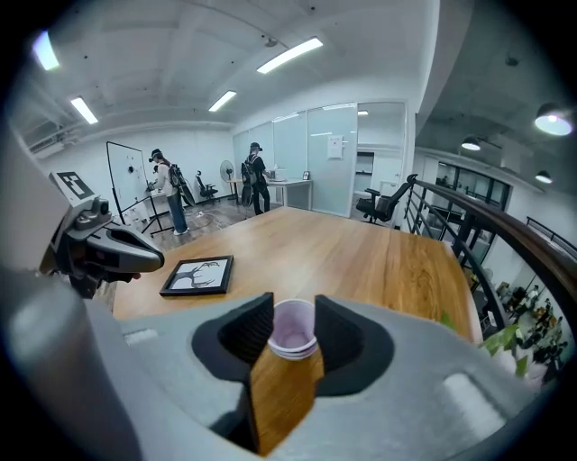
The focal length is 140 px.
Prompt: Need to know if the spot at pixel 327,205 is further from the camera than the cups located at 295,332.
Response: Yes.

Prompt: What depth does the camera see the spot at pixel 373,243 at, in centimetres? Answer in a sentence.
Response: The camera sees the spot at pixel 373,243 at a depth of 48.6 cm.

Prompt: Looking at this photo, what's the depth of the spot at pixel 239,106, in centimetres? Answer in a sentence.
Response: The spot at pixel 239,106 lies at roughly 368.6 cm from the camera.

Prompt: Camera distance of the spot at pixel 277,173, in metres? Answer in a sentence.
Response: The estimated depth of the spot at pixel 277,173 from the camera is 2.877 m.

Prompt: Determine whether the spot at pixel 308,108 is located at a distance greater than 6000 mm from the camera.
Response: No.

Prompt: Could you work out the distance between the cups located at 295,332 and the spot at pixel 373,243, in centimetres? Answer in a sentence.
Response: The 3D distance between the cups located at 295,332 and the spot at pixel 373,243 comes to 44.7 cm.

